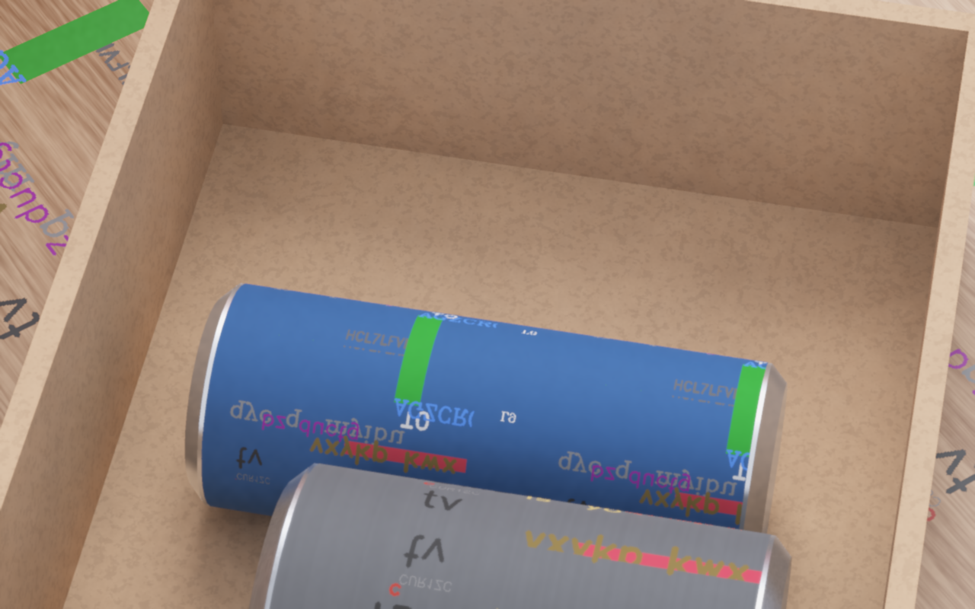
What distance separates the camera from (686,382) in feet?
2.558

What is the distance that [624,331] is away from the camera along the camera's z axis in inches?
33.76

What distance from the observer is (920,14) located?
0.827 m

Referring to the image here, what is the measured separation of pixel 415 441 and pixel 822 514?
107 mm

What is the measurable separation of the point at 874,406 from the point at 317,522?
0.175 meters

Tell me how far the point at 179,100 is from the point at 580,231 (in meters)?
0.109

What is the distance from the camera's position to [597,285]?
34.13 inches

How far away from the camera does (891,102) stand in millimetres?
848

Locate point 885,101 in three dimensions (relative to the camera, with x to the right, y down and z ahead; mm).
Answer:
(98, -50, 848)

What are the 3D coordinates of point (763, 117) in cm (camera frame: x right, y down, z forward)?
(6.9, -4.7, 86.0)

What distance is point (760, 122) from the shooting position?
2.828ft

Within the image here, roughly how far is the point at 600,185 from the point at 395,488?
6.71 inches

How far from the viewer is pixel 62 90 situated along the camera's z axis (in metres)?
0.914

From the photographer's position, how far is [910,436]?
746 millimetres

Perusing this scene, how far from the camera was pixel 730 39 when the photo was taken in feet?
2.761

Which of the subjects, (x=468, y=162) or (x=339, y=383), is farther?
(x=468, y=162)

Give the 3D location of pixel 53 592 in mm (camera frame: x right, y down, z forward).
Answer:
(-100, 66, 792)

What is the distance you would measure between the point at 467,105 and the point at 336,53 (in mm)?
36

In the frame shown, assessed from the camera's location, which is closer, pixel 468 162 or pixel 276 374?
pixel 276 374

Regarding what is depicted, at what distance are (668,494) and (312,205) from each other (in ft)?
0.513

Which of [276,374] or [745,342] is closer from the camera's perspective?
[276,374]
